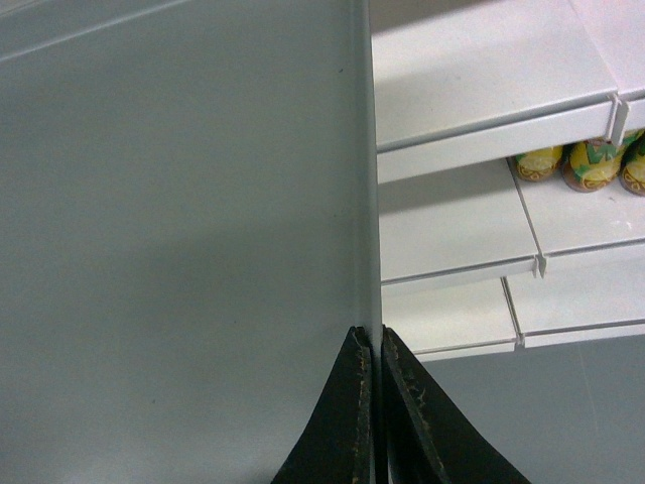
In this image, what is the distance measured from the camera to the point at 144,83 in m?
0.172

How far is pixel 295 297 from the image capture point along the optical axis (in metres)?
0.117

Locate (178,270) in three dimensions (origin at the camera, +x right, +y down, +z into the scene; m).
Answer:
(-0.050, 0.007, 0.133)

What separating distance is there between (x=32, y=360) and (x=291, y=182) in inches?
4.25

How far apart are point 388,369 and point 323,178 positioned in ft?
0.223

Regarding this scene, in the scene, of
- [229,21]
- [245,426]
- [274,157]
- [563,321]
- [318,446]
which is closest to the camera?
[318,446]

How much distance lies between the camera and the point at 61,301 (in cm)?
14.3

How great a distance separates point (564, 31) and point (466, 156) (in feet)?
0.419

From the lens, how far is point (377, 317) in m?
0.095

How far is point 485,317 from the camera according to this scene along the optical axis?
80.0cm

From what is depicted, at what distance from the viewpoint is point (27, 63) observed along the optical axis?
209mm

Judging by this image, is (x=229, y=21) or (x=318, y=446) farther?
(x=229, y=21)

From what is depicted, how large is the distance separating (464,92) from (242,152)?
9.79 inches

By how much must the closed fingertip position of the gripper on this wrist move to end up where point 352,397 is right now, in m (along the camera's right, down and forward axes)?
(-0.005, 0.004, -0.028)

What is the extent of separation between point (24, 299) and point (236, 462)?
0.106 meters

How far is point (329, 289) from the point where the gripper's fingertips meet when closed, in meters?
0.020

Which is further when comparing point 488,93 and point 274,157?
point 488,93

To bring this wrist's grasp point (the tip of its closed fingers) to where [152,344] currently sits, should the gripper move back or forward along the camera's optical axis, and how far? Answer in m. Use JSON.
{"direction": "forward", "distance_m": 0.024}

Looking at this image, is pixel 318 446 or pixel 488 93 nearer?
pixel 318 446

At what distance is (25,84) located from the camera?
200mm

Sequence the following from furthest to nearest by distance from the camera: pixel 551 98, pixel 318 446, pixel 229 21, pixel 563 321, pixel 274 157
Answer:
1. pixel 563 321
2. pixel 551 98
3. pixel 229 21
4. pixel 274 157
5. pixel 318 446

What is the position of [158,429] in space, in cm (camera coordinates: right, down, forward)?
(-4.9, 5.1, 11.5)

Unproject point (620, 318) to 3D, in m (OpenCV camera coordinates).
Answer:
(0.537, 0.128, 0.751)

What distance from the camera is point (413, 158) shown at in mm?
334

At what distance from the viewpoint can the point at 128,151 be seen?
0.160 metres

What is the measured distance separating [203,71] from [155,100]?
0.023 metres

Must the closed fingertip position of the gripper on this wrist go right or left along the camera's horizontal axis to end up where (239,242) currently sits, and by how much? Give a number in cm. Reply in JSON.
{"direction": "left", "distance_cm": 3.8}
